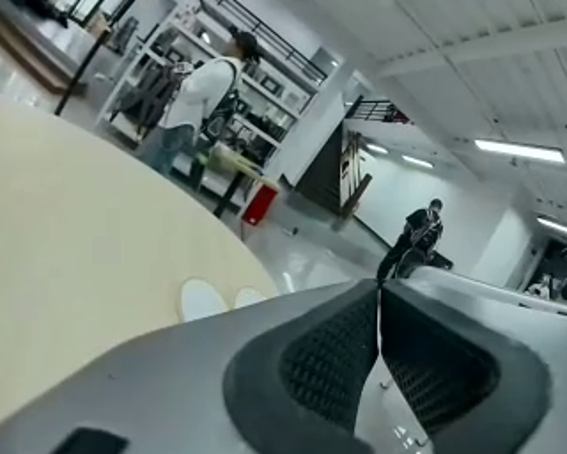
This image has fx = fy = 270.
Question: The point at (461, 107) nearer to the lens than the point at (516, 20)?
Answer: Nope

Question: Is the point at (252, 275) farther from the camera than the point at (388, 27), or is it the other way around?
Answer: The point at (388, 27)

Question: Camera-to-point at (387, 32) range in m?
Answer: 2.64 m

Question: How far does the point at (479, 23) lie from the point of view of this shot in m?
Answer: 1.49 m

